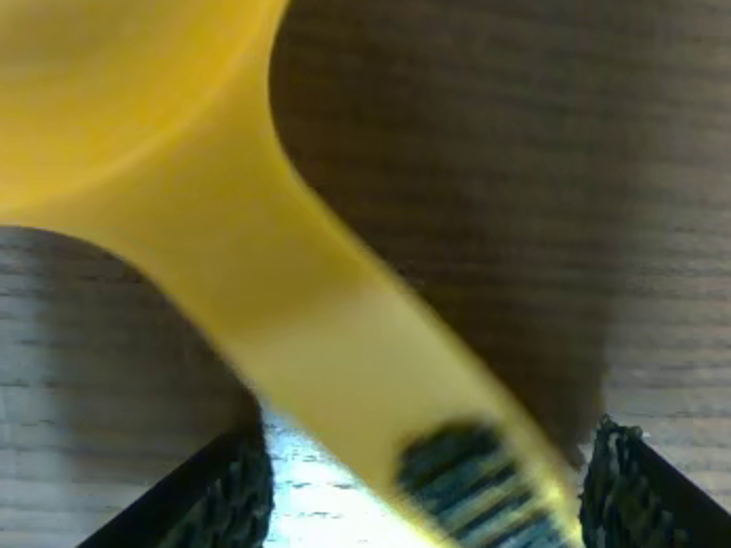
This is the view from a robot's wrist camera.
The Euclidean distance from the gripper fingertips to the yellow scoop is 3 inches.
